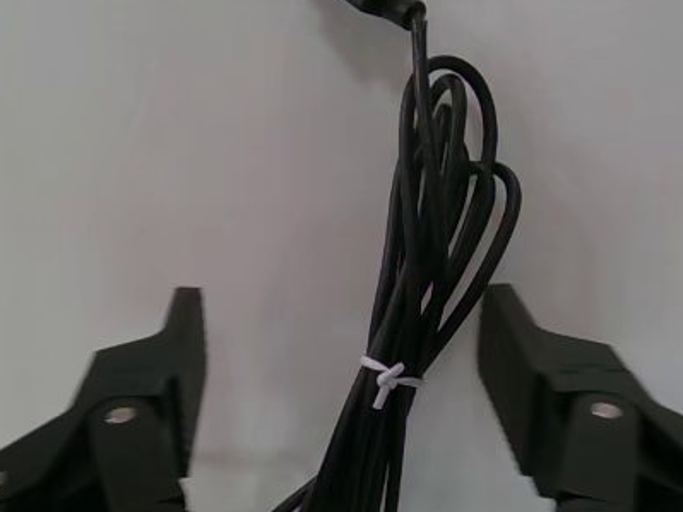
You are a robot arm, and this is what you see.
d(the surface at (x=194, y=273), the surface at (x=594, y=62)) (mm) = 110
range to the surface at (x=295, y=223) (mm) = 190
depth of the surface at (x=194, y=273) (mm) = 194
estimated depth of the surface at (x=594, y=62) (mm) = 179
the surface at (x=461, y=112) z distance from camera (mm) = 171
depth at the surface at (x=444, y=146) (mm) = 170
